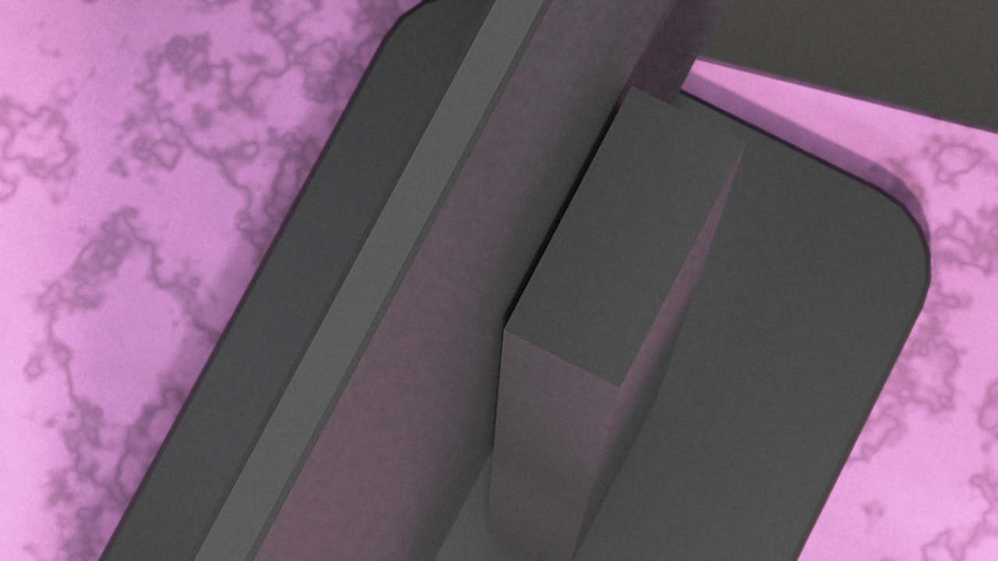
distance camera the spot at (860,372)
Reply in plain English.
The camera is 902 mm from the spot at (860,372).

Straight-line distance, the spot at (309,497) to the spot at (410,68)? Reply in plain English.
Close to 461 mm.

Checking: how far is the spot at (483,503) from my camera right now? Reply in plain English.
It's roughly 893 mm from the lens.

